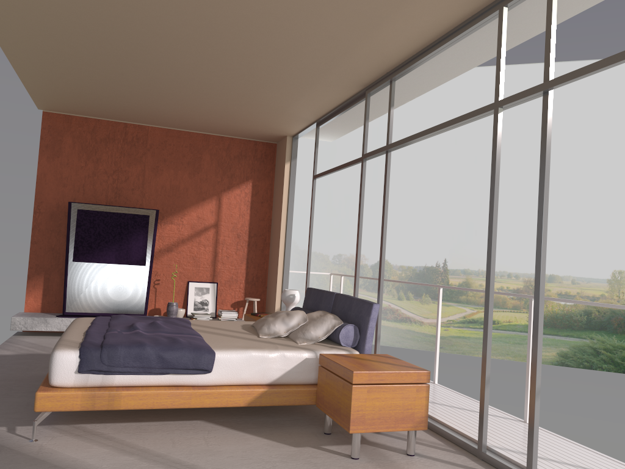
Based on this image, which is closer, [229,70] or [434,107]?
[229,70]

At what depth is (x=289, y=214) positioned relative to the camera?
8306mm

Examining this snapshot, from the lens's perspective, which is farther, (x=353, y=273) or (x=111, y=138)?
(x=353, y=273)

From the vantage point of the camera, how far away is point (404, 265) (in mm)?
24542

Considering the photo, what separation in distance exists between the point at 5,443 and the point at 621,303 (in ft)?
75.6

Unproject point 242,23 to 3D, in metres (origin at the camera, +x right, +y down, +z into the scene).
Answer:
(-0.58, -1.74, 4.46)

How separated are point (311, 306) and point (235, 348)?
5.79 ft

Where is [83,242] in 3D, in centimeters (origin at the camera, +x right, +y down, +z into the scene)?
(-317, 11, 751)

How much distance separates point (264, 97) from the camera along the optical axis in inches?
254

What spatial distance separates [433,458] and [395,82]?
11.5 feet

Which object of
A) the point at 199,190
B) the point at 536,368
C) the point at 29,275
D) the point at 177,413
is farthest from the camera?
the point at 199,190

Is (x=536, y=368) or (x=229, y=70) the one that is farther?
(x=229, y=70)

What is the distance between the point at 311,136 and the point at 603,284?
18.1 m

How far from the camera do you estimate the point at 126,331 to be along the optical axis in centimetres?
420

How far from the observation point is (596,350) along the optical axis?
2166 cm

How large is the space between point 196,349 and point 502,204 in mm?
21537

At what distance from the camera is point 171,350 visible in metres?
3.73

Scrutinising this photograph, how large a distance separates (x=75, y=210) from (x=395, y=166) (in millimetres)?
19111

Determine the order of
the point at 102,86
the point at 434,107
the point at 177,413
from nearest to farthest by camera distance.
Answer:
the point at 177,413 → the point at 102,86 → the point at 434,107

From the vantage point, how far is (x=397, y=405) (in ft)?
11.5

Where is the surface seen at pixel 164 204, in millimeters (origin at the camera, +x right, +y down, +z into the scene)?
(-2266, -453, 8286)

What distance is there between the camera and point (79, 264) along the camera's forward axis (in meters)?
7.46

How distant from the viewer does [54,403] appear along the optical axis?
11.3 feet
